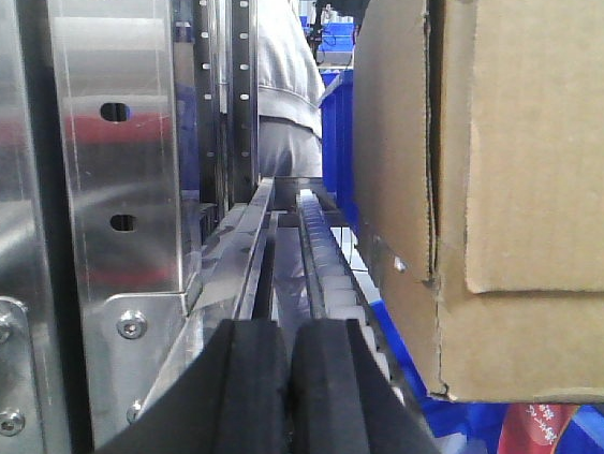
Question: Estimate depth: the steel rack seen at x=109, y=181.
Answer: Maybe 0.22 m.

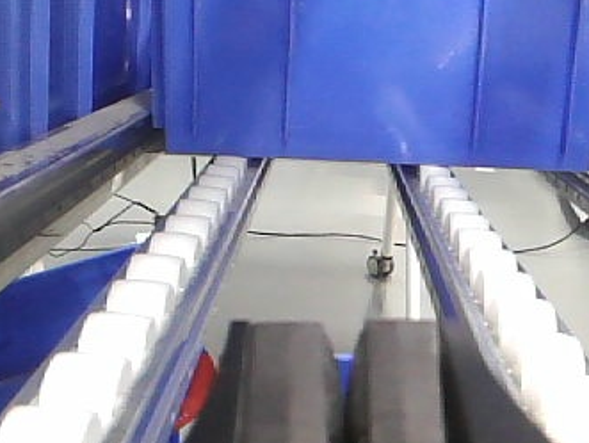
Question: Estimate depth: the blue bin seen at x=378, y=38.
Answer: Maybe 0.61 m.

